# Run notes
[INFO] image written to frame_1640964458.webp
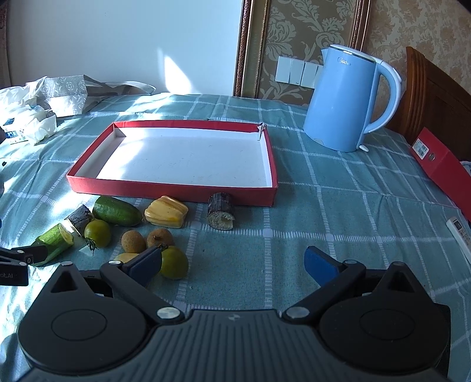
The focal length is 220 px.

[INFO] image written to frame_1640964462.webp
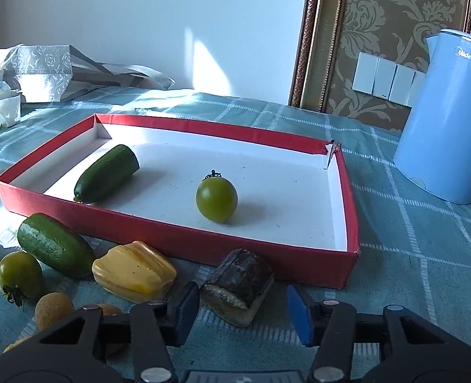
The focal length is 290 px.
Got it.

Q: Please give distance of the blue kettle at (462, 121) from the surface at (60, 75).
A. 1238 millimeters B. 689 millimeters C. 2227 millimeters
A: B
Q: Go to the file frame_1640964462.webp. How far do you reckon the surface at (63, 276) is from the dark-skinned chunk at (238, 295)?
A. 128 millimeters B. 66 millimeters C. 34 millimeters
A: A
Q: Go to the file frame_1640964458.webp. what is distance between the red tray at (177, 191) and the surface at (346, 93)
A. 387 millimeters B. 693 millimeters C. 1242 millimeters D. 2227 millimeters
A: A
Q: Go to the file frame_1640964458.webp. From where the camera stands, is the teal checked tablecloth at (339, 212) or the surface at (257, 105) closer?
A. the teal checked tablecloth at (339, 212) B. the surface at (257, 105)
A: A
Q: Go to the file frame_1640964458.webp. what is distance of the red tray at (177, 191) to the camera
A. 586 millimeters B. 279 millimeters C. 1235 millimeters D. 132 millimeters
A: B
